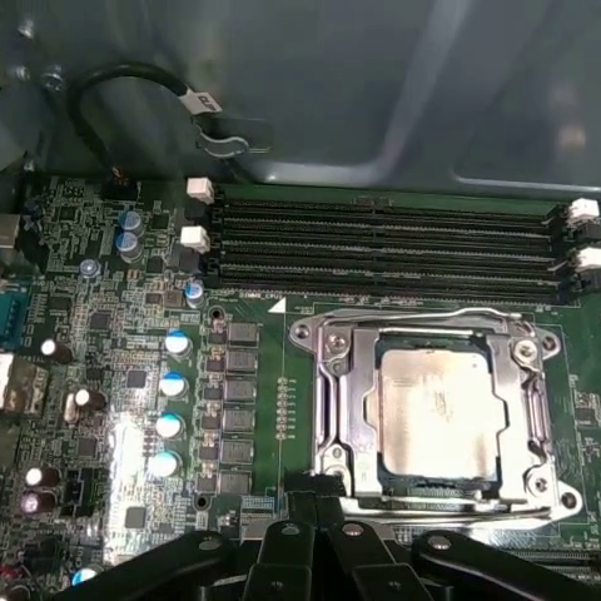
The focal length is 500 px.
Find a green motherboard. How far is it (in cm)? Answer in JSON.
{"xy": [110, 314], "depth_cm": 18.7}
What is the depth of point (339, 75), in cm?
15.6
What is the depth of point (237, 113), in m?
0.174
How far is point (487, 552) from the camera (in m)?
0.105
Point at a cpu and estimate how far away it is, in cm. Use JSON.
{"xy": [437, 415], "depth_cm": 17.3}
